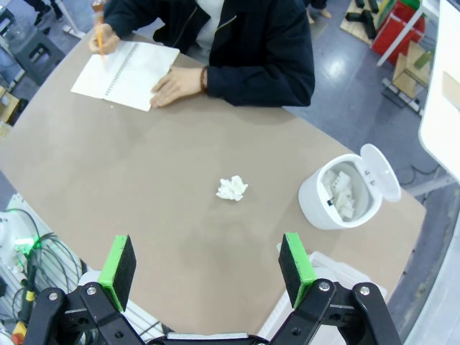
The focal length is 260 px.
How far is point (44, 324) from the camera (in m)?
0.064
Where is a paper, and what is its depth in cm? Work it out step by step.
Position in the image: (233, 188)
Edges: (228, 199), (236, 175)
Size in pixels = sqrt((236 - 228)**2 + (199 - 175)**2) = 25 px
Actual size ~ 5.7 cm
Distance = focal length * actual size / size in pixels = 260 * 5.7 / 25 = 59.3 cm
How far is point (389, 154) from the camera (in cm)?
156.5
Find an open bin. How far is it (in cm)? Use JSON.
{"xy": [338, 190], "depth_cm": 53.0}
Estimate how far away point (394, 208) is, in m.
0.589
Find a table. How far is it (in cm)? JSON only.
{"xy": [108, 159], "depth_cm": 60.5}
